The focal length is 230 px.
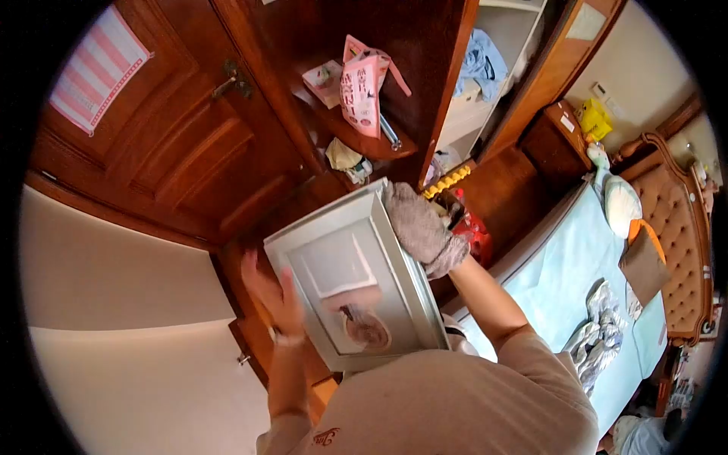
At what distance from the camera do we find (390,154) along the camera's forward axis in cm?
72.0

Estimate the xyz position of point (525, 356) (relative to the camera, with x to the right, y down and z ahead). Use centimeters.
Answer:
(19.4, 14.7, 22.6)

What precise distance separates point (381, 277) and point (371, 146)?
525 millimetres

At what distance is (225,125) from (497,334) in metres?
1.10

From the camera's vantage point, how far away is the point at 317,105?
769 mm

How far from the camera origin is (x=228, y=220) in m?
1.34

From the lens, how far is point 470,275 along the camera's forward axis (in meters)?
0.29

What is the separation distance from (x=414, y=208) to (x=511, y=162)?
1795mm

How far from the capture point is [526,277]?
80.6 centimetres

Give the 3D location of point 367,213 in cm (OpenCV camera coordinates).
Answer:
(-1.2, -4.1, 33.1)

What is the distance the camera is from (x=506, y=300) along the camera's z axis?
0.30 metres

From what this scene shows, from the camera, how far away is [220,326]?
3.722 feet

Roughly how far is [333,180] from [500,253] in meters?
1.21

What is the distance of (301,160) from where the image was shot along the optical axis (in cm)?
126.7

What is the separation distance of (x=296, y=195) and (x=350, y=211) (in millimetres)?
1382

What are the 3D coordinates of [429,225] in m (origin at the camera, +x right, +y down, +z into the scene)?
(0.068, -0.022, 0.289)

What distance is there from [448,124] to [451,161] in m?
0.58

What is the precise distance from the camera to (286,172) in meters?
1.29
